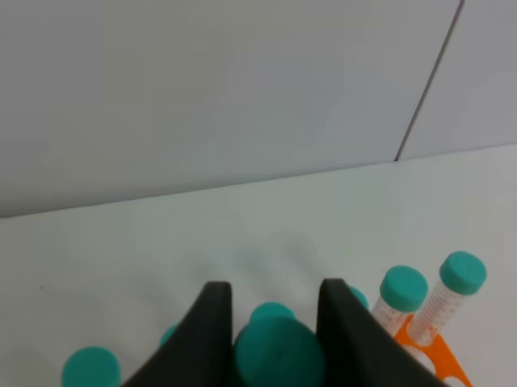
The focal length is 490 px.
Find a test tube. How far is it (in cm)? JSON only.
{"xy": [405, 288], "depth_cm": 24.4}
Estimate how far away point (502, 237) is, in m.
0.47
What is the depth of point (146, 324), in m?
0.35
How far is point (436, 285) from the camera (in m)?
0.28
